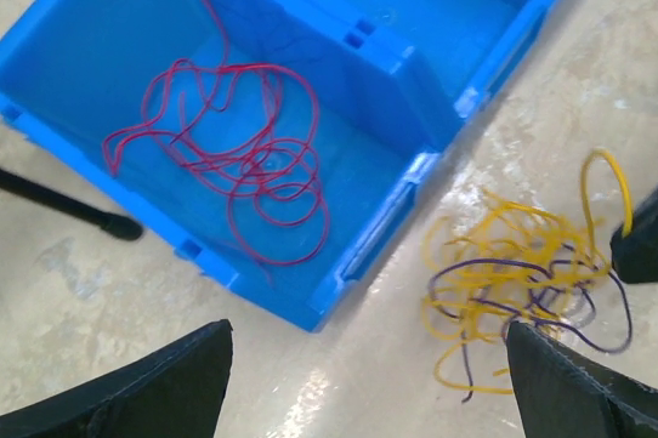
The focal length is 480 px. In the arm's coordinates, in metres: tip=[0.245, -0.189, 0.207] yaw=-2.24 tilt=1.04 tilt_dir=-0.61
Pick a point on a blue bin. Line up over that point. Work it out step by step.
Blue bin: at (403, 44)
Spot straight below the gripper: (407, 340)
Offset right in the image ≈ 0.007 m
Offset up in the image ≈ 0.156 m
Image right, in the arm's axes = (cos(yaw), sin(yaw)) = (cos(-2.24), sin(-2.24)) = (-0.620, -0.784)
Image up, in the arm's axes = (-sin(yaw), cos(yaw)) = (0.784, -0.620)
Move = offset right × image right + offset up × image up = 0.007 × (-0.620, -0.784) + 0.156 × (0.784, -0.620) = (0.118, -0.102) m
Target = tip + move = (0.245, -0.189) + (0.118, -0.102) = (0.363, -0.291) m
Distance to move = √(0.118² + (-0.102)²) = 0.156 m
Lined up to begin with (within 0.02 m)? 0.156 ≥ 0.02, so no
